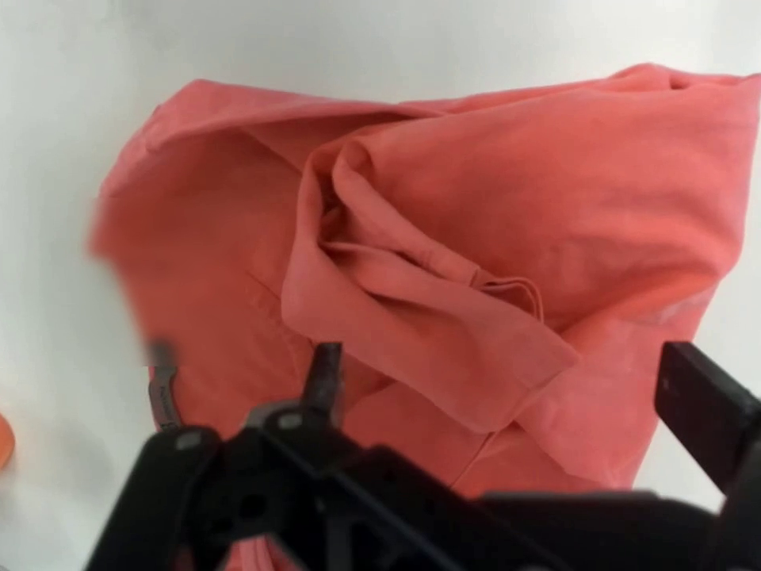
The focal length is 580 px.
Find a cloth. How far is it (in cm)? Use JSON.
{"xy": [491, 235], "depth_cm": 24.0}
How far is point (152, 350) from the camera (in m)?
0.32
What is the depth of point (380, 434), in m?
0.28
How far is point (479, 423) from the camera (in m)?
0.23
